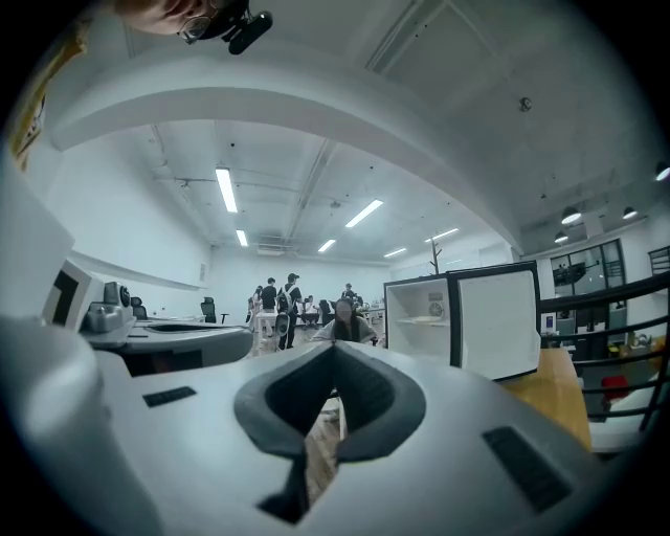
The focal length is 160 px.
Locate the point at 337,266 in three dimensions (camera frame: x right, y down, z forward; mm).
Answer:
(103, 21, 5976)

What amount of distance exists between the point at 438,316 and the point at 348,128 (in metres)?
1.188

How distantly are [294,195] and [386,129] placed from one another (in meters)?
2.825

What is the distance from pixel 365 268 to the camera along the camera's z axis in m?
6.261

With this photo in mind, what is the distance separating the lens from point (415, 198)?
3667 mm

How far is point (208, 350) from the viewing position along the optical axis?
96 millimetres

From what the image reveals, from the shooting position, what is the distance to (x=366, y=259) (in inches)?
236.45

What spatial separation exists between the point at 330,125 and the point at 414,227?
17.870 ft

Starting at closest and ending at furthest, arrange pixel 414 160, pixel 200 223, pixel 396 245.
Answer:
pixel 414 160, pixel 200 223, pixel 396 245

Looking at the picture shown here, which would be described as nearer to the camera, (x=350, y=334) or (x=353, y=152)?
(x=350, y=334)

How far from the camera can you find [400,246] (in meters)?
6.073

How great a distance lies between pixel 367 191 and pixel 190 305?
5635mm

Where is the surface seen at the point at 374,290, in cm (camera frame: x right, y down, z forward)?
(159.5, 100.0, 625.4)

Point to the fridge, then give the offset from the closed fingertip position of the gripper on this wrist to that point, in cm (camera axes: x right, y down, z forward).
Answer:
[424, 314], offset (52.1, 22.7, 70.9)

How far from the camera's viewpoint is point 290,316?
306.0cm

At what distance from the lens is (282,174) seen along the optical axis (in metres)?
2.581

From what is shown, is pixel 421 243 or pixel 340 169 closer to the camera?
pixel 340 169

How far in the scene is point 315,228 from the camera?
518.6cm
